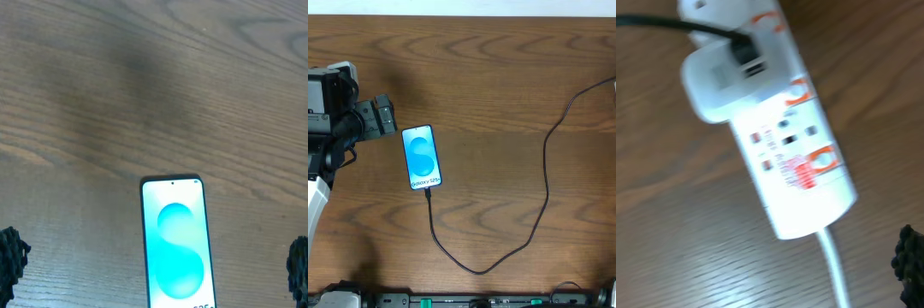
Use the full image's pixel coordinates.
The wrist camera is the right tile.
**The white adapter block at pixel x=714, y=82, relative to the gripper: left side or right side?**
Left

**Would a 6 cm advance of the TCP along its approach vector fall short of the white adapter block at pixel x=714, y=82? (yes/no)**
Yes

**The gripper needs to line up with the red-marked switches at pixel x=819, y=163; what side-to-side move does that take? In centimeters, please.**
Right: 5.8 cm

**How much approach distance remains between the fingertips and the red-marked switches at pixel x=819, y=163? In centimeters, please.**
12.2 cm

